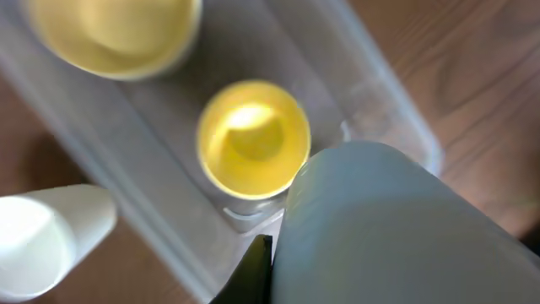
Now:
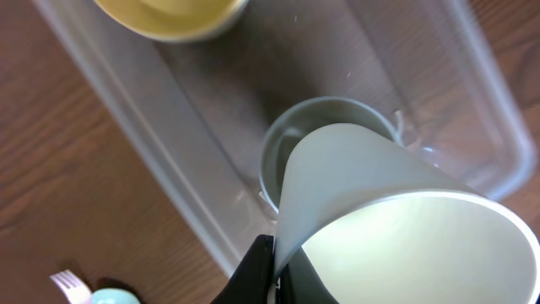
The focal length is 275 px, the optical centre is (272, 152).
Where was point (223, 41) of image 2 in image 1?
[179, 74]
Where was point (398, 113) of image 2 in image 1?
[344, 124]
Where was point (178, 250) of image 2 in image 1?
[153, 272]
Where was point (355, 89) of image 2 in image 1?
[302, 108]
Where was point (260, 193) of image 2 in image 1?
[224, 208]
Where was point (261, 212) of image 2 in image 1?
[230, 227]
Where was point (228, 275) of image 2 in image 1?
[203, 292]
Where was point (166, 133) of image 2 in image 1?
[133, 161]
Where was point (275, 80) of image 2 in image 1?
hidden
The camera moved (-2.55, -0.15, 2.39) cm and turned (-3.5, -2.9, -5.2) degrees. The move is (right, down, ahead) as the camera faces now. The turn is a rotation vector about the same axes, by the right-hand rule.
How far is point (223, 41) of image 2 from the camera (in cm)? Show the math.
Match in image 1: (179, 74)
Lens distortion: small
Corrected for the turn = (179, 74) rotated by (3.5, 2.9, 5.2) degrees = (201, 49)
Shift in x = 201 - 223 = -22 px
Pixels from centre = 201 - 272 = -71 px
Depth = (focal length * move right - pixels from centre * move ahead) / shift = (275 * (-2.55) - (-71) * 2.39) / (-22) = (-701.25 - (-169.69)) / (-22) = -531.56 / (-22) = 24.2 cm
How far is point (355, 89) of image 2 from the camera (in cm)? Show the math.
Match in image 1: (302, 108)
Lens distortion: small
Corrected for the turn = (302, 108) rotated by (3.5, 2.9, 5.2) degrees = (321, 94)
Shift in x = 321 - 355 = -34 px
Pixels from centre = 321 - 272 = 49 px
Depth = (focal length * move right - pixels from centre * move ahead) / shift = (275 * (-2.55) - 49 * 2.39) / (-34) = (-701.25 - 117.11) / (-34) = -818.36 / (-34) = 24.1 cm
